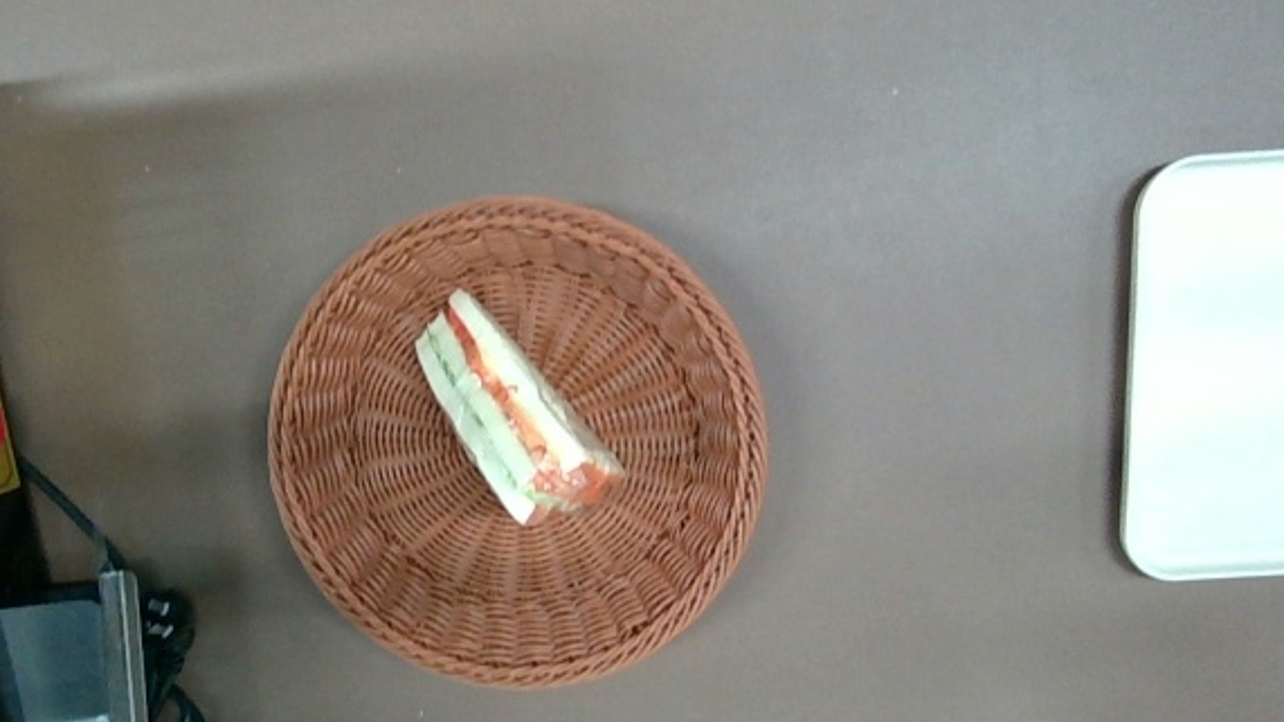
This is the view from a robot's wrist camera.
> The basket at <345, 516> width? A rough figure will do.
Roughly 0.29 m
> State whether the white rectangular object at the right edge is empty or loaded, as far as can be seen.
The visible part of it is empty.
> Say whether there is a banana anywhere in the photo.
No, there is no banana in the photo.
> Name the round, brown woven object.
A wicker basket
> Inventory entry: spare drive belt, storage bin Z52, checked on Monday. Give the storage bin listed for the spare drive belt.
Z52
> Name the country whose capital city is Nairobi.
Kenya
